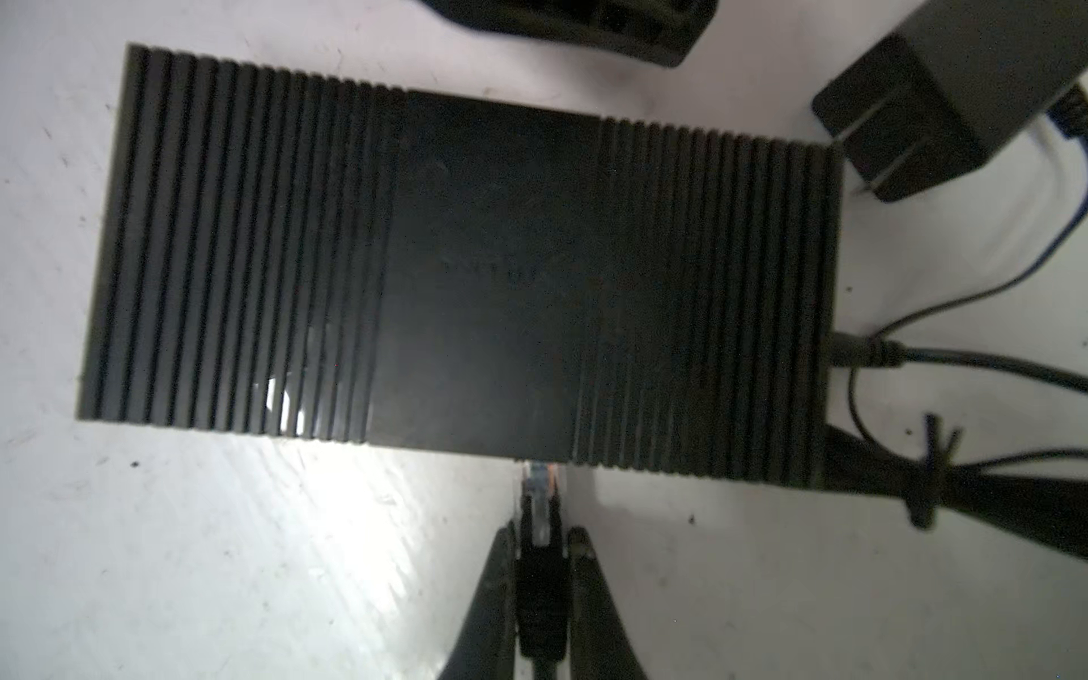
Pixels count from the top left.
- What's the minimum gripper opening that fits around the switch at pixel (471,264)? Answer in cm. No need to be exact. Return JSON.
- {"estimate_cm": 6}
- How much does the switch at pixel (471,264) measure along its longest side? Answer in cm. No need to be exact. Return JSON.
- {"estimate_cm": 14}
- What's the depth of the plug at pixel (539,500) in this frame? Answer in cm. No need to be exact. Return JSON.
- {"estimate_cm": 9}
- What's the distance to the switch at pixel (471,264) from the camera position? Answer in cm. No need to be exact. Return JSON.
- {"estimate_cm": 8}
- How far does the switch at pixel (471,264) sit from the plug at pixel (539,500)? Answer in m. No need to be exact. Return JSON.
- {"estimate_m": 0.05}
